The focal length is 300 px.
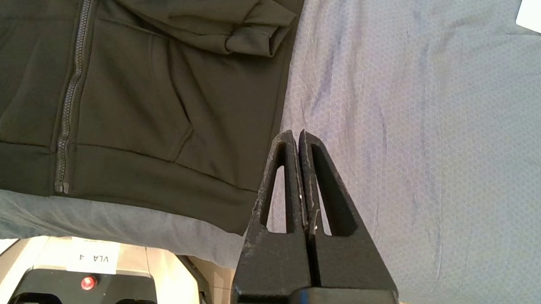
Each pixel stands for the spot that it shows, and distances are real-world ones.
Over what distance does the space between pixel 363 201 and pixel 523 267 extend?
21.4cm

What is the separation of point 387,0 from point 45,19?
430mm

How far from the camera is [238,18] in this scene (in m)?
0.352

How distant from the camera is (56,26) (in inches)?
14.30

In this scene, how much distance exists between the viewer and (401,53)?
1.308 ft

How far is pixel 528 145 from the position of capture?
383 millimetres

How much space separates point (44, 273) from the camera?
27.52 inches

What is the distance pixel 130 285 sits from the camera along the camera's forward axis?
27.98 inches

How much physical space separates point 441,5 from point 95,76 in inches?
17.85

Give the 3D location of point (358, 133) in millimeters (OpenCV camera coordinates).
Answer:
(106, -23, 372)

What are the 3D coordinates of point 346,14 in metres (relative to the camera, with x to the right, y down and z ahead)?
(0.101, -0.183, 0.406)

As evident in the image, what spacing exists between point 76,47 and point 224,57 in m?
0.182

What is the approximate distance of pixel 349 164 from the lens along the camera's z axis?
36.6cm

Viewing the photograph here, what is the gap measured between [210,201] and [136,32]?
231mm

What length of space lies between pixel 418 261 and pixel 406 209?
0.219 feet

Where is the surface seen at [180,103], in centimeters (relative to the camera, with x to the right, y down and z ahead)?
(-10.8, -5.8, 36.7)

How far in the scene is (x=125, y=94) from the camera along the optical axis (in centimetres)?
36.9

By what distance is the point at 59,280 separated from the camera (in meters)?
0.699
